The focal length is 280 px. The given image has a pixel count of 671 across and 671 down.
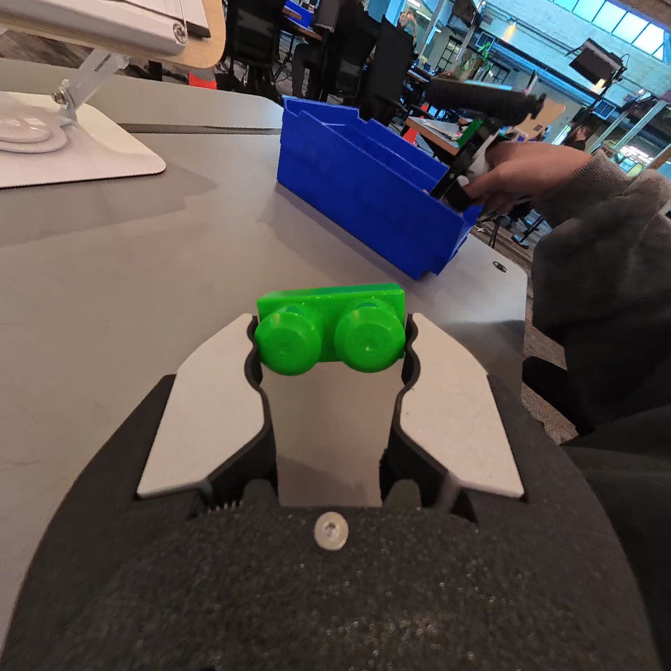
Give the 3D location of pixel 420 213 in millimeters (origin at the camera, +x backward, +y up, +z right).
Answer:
(-341, 149, 104)

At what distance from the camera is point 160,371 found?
188mm

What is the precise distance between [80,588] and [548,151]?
46.1cm

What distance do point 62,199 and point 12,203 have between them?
32 mm

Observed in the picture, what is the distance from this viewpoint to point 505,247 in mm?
3137

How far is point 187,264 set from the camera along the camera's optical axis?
25.7cm

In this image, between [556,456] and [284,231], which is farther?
[284,231]

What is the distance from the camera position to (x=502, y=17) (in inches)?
196.07

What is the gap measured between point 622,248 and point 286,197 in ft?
1.318

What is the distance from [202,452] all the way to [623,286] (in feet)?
1.332

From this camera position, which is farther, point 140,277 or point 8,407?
point 140,277

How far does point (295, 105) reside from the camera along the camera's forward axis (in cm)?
37.9

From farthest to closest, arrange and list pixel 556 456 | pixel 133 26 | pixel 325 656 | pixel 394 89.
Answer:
1. pixel 394 89
2. pixel 133 26
3. pixel 556 456
4. pixel 325 656

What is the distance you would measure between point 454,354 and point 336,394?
0.472 ft

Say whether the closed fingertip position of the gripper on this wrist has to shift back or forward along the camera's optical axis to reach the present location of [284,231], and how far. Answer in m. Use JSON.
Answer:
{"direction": "forward", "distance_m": 0.211}

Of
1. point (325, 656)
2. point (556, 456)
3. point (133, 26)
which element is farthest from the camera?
point (133, 26)

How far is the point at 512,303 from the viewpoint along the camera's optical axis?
1.574ft

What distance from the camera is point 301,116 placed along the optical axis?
1.162 feet

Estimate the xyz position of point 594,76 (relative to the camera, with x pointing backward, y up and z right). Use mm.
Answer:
(-1748, 1607, 1611)

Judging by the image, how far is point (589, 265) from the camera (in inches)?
12.08

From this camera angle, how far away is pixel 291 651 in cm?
3.7

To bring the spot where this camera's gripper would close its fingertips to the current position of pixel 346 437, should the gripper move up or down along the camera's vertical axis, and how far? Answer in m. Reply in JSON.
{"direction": "down", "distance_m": 0.085}

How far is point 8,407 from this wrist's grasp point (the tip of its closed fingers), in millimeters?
176

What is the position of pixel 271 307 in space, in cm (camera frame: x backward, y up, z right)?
(-12.0, 1.2, -2.7)

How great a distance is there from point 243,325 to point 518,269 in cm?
66.6

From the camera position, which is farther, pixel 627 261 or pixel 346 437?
pixel 627 261

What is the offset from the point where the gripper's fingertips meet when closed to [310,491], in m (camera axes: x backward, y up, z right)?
(-0.033, -0.107, -0.015)
